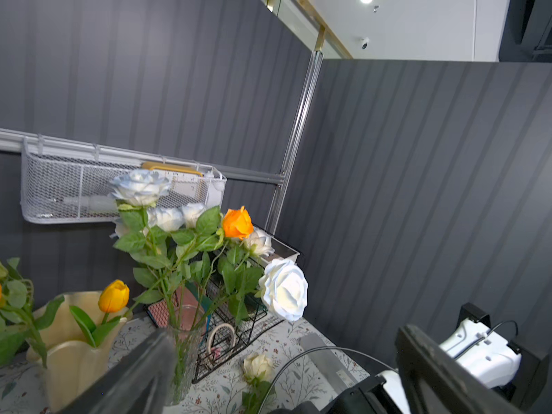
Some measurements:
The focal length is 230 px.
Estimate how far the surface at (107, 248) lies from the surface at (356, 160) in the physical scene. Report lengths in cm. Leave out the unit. 77.9
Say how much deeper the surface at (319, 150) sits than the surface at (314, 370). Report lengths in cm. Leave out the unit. 17.4
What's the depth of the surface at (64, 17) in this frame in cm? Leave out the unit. 42.0
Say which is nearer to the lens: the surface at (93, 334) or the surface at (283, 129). surface at (93, 334)
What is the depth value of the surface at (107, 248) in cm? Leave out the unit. 62.1
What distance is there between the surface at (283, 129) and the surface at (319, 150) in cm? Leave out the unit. 16.0
